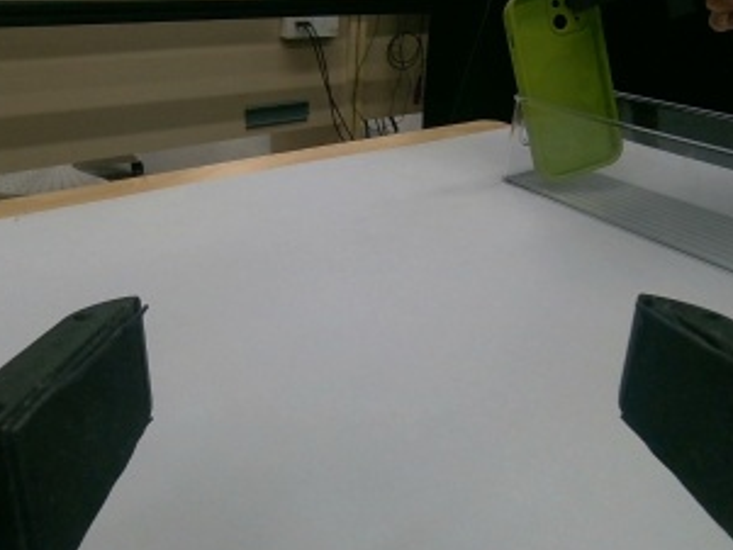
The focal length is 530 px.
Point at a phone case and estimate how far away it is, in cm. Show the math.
Location: (556, 42)
Opposite edges: (518, 90), (610, 74)
Apparent size = √((610 - 518)² + (90 - 74)²) = 93 px
Real size ≈ 8.2 cm
Distance = focal length × real size / apparent size = 530 × 8.2 / 93 = 46.7 cm
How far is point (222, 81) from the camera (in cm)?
146.6
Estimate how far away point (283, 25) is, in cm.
146.8
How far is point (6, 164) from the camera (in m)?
1.297
